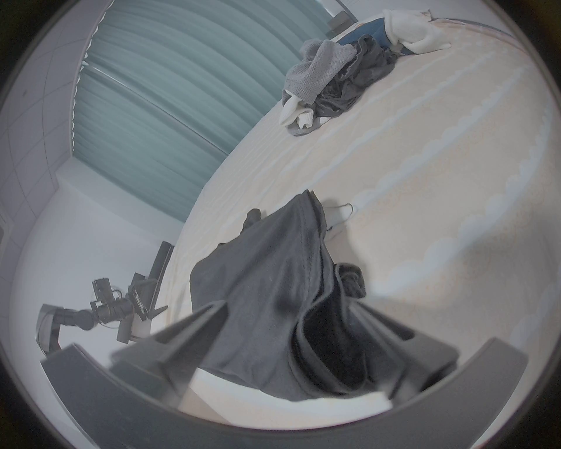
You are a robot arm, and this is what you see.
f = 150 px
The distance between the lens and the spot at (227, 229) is 13.2 inches.
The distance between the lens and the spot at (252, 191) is 13.0 inches.
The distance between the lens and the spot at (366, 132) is 6.3 inches.
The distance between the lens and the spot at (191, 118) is 47.7 inches.
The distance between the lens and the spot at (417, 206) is 3.6 inches.
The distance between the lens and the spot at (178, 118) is 46.7 inches.
